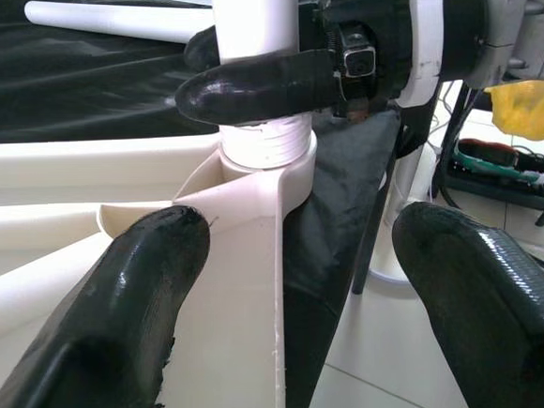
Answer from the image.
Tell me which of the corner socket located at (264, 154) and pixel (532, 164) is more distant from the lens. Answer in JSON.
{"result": "pixel (532, 164)"}
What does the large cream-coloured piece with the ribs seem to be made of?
Moulded plastic
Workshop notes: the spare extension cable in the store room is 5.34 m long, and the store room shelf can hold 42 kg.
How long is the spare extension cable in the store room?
5.34 m
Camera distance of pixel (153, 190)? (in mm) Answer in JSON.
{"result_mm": 217}
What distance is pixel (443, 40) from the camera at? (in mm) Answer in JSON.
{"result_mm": 148}
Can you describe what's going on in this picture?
Black robot fingers are around a white threaded tube standing in the corner of a cream-coloured ribbed piece, with a black-covered surface beside it and a pale tiled floor below.
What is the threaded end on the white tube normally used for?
It is used to screw the tube into a matching socket so it stays in place.
